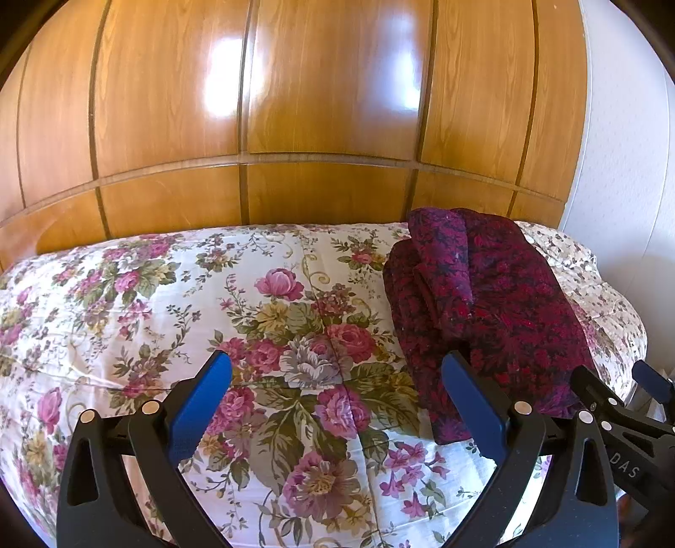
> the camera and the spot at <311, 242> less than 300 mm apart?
No.
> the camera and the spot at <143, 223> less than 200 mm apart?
No.
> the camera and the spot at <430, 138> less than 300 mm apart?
No.
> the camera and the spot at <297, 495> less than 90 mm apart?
No.
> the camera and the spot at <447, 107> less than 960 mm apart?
Yes.
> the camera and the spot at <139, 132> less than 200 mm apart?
No.
